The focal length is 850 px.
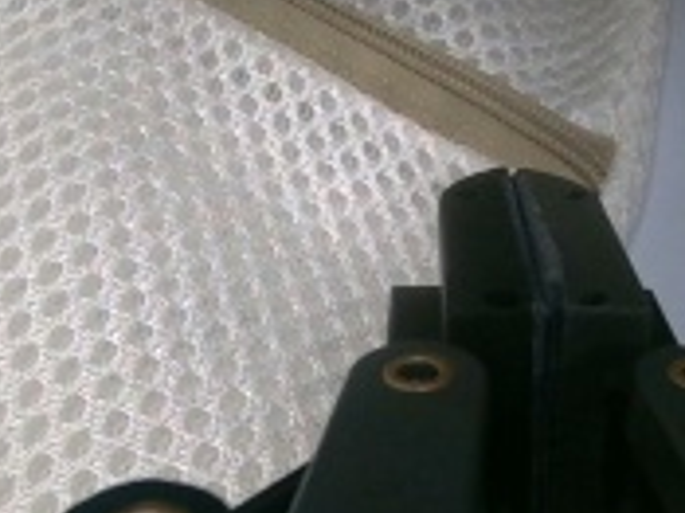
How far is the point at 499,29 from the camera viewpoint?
12.2 cm

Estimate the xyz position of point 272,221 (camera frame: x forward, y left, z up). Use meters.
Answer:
(0.108, 0.008, 0.004)

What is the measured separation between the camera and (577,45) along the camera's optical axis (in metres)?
0.122

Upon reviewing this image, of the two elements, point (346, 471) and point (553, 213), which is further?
point (553, 213)

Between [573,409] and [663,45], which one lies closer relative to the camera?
[573,409]

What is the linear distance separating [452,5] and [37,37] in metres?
0.057

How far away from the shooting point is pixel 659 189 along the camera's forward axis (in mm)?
118

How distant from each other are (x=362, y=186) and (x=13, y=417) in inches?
1.88

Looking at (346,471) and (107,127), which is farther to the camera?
(107,127)

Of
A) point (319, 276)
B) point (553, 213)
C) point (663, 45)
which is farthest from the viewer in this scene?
point (663, 45)

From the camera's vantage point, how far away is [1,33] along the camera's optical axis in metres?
0.121

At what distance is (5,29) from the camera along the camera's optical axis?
12.1cm

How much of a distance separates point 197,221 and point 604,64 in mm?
62

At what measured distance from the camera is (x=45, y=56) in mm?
119

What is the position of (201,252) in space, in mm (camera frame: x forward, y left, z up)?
(105, 16, 0)

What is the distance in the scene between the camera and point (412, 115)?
0.113 m

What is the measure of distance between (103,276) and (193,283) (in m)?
0.010

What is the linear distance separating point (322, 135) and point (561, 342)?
5.2cm

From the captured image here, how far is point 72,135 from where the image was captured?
0.113 meters

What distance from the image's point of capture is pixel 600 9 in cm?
12.7

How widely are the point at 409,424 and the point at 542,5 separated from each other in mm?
84

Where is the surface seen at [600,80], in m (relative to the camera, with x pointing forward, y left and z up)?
(0.120, -0.038, 0.026)

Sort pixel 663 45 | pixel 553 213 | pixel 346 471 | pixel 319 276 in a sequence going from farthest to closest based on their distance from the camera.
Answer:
pixel 663 45
pixel 319 276
pixel 553 213
pixel 346 471
